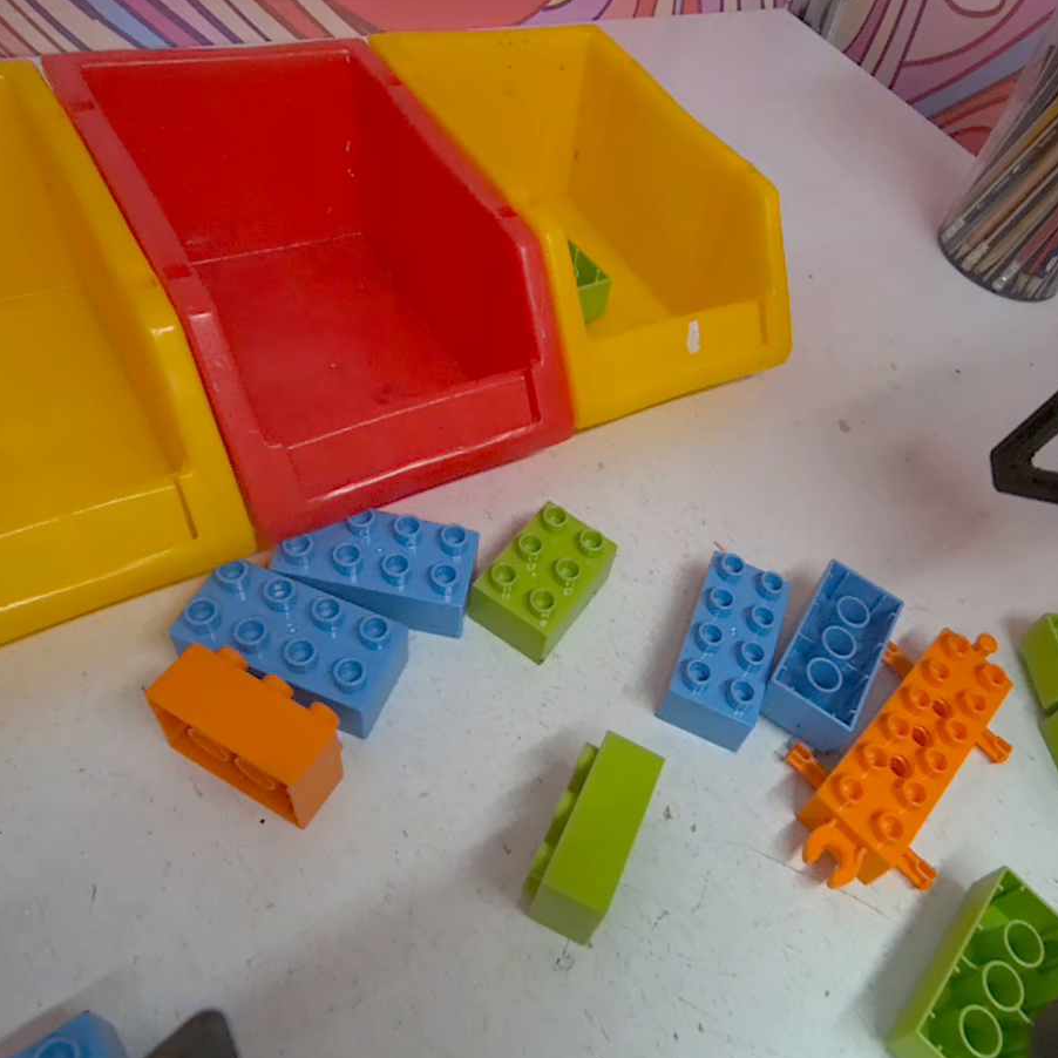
Prompt: Which is nearer to bumping into the top border of the picture: the blue brick at (305, 636) or the lime green brick at (1009, 963)?
[A] the blue brick
[B] the lime green brick
Response: A

Prompt: If the camera had to face away from the lime green brick at (1009, 963), which way would it rotate, right or left?
[A] right
[B] left
Response: B

